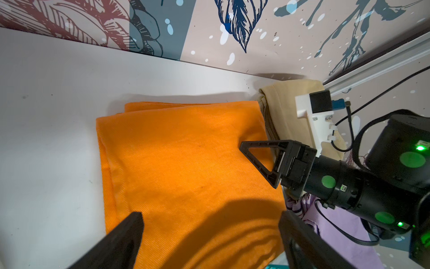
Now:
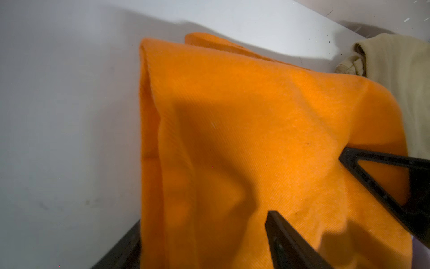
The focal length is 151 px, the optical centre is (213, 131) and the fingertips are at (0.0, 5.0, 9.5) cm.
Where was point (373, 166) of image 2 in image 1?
[259, 150]
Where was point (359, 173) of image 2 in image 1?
[248, 156]
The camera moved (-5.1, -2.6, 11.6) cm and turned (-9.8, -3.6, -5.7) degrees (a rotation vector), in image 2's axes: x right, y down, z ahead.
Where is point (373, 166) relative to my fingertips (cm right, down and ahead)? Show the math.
In image 1: (259, 150)
Lens distortion: small
With the camera's turn undone = (259, 150) rotated by (9.8, 3.6, 5.7) degrees = (268, 129)
Disparity in x = 268 - 373 = -105 px
Pixels from centre = 268 - 213 = 55 px
Depth = (focal length * move right - pixels from centre * move ahead) / disparity = (151 * (-5.1) - 55 * 11.6) / (-105) = (-770.1 - 638) / (-105) = -1408.1 / (-105) = 13.4 cm
Right of the camera: about 14.4 cm
Down from the camera: about 2.9 cm
Offset = (right, down, depth) - fingertips = (14.4, 2.9, 13.4) - (0.0, 5.0, 9.5) = (14.4, -2.1, 3.9) cm
Between the fingers? no
